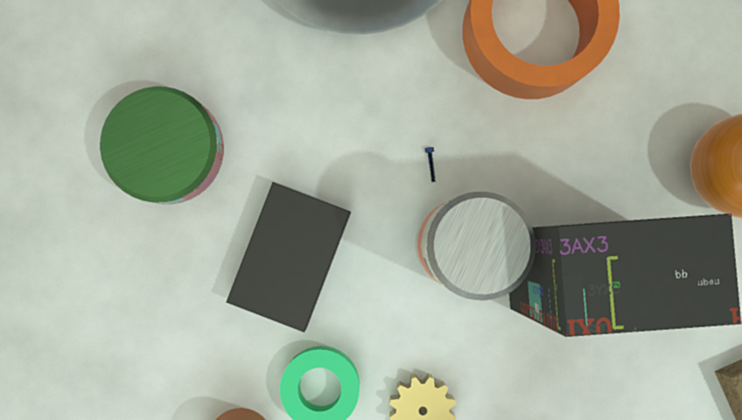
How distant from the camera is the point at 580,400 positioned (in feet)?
1.832

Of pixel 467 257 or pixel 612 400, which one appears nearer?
pixel 467 257

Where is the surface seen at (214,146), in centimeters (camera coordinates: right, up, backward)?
(-11.3, 4.6, -53.3)

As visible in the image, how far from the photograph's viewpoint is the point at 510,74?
20.45 inches

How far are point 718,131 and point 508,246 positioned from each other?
0.640 ft

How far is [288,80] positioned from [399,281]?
0.578 ft

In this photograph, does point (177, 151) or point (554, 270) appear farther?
point (177, 151)

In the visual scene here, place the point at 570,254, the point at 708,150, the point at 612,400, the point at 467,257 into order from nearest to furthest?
the point at 570,254
the point at 467,257
the point at 708,150
the point at 612,400

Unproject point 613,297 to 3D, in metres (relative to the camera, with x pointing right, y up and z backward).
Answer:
(0.133, -0.048, -0.401)

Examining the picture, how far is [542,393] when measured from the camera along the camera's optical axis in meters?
0.559

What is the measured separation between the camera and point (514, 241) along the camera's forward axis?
0.441 meters

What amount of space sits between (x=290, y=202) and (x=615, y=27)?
0.264 metres

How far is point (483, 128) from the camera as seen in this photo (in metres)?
0.566

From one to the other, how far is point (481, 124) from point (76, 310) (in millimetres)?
341

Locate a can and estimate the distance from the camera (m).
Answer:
[161, 145], 0.530 m

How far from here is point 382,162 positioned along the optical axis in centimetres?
56.5

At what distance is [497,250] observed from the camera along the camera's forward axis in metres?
0.441

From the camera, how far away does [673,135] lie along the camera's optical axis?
0.566m
